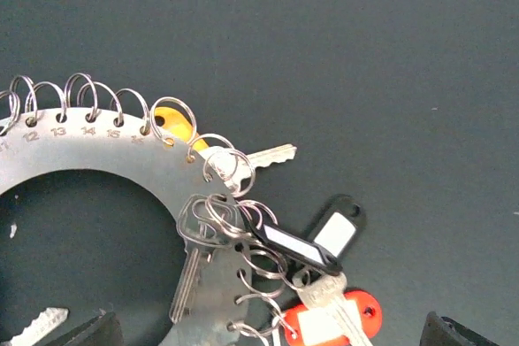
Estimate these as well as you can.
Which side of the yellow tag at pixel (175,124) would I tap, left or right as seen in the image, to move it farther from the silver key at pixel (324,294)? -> right
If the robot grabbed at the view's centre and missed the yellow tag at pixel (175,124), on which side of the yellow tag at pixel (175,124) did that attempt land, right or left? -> right
